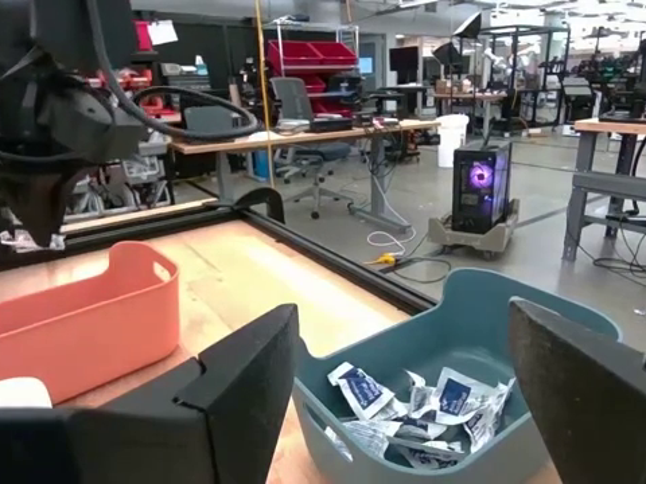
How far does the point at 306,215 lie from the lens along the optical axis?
3.805 metres

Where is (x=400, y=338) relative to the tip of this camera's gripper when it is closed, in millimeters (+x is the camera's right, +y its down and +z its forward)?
(44, 59, 240)

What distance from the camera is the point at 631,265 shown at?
241.9 centimetres

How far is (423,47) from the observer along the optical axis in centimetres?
540.7

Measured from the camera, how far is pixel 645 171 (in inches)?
126.92

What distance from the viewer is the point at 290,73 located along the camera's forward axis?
499.9 centimetres

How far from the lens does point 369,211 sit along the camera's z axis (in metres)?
3.575

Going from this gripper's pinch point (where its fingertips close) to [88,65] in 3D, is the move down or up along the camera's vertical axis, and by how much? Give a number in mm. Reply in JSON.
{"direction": "up", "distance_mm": 135}

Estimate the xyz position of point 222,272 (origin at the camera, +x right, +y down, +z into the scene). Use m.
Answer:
(-0.133, 0.041, 0.595)

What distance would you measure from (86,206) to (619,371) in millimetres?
2549

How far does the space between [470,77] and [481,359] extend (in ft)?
18.800

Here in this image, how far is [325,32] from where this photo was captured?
202.82 inches

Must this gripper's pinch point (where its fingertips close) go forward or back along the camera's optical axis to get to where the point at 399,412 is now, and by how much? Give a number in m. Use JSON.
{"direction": "forward", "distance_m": 0.188}

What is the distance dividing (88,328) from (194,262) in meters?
0.284

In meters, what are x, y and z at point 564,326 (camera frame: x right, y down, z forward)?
(0.049, 0.017, 0.083)

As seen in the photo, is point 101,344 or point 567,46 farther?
point 567,46

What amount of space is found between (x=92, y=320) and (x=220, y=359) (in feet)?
1.064

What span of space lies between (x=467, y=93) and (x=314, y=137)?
3.368m

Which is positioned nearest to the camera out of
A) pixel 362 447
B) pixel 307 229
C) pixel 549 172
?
pixel 362 447

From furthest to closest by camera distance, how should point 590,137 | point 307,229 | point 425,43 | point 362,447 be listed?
point 425,43 → point 307,229 → point 590,137 → point 362,447

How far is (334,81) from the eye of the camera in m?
5.402

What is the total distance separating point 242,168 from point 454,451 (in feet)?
16.708

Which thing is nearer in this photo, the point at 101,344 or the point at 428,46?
the point at 101,344

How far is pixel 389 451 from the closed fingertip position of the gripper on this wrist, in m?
0.202

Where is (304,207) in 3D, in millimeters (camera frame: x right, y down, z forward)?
(-157, -314, 4019)

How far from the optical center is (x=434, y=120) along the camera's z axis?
129.39 inches
